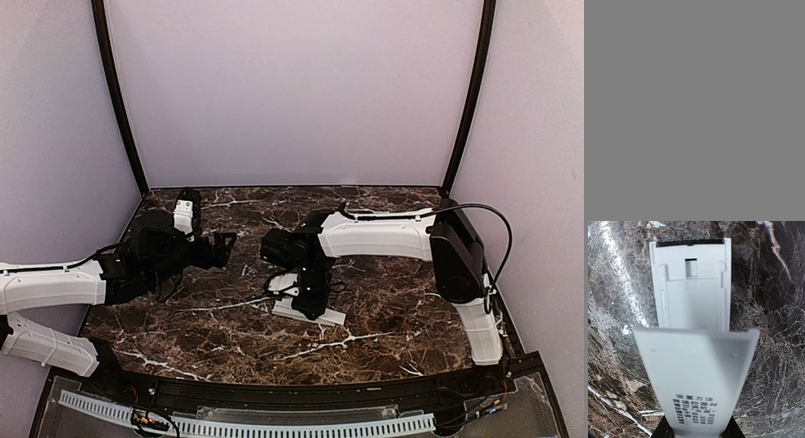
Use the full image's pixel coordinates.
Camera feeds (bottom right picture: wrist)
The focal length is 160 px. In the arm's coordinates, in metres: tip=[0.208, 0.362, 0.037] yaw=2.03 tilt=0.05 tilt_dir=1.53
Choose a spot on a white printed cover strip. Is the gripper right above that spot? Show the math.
White printed cover strip: pixel (696, 371)
Spot straight below the gripper: (697, 416)
Offset right in the image ≈ -0.001 m
Offset up in the image ≈ 0.059 m
Image right, in the arm's axes = (cos(yaw), sin(yaw)) = (cos(2.03), sin(2.03)) = (-0.443, 0.896)
Image up, in the arm's axes = (-sin(yaw), cos(yaw)) = (-0.896, -0.443)
Move = offset right · image right + offset up · image up = -0.001 · (-0.443, 0.896) + 0.059 · (-0.896, -0.443) = (-0.052, -0.027) m
Goal = tip + move = (0.208, 0.362) + (-0.052, -0.027) = (0.156, 0.335) m
Length of the move = √((-0.052)² + (-0.027)²) = 0.059 m
Lined up (within 0.02 m)? 0.059 ≥ 0.02, so no
